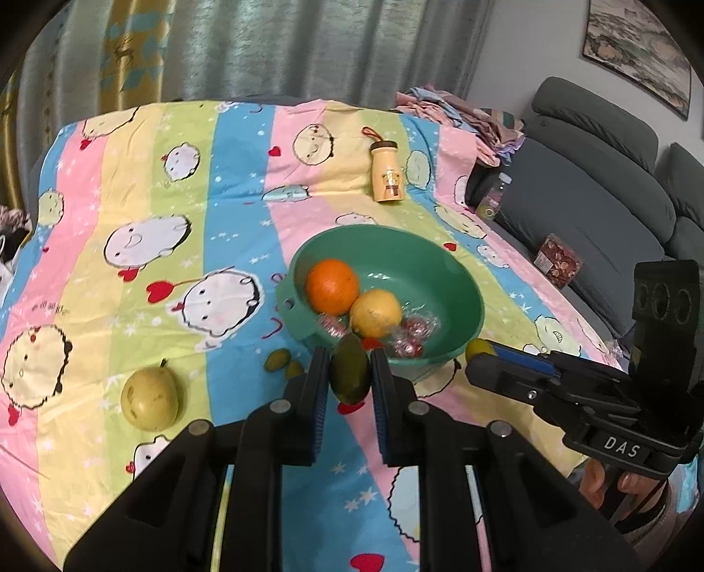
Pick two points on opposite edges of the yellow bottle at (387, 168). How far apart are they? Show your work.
Physical span ≈ 6.8 cm
Edges: (370, 170), (401, 167)
Span in the image = √((401 - 370)² + (170 - 167)²) = 31 px
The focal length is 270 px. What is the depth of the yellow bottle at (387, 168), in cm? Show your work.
Depth = focal length · physical span / span in the image = 270 · 6.8 / 31 = 59.2 cm
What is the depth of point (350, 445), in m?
0.207
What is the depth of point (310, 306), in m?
0.298
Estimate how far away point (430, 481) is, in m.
0.050
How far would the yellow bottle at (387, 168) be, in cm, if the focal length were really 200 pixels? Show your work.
Depth = focal length · physical span / span in the image = 200 · 6.8 / 31 = 43.9 cm
